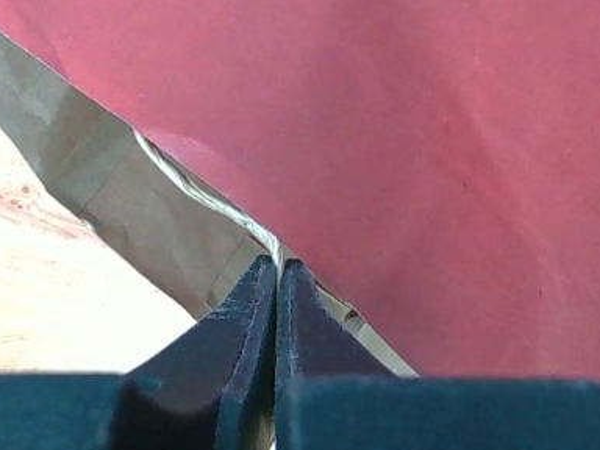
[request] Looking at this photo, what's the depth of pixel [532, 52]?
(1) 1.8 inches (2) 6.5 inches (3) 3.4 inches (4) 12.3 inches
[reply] (2)
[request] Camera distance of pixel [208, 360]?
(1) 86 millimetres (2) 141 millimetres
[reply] (1)
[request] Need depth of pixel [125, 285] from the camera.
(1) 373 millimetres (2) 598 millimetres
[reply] (1)
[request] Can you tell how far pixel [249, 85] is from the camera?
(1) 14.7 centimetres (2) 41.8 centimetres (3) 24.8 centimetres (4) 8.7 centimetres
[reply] (1)
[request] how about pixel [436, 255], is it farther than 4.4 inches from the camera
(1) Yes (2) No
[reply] (1)
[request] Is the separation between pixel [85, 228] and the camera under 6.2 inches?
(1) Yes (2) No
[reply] (2)
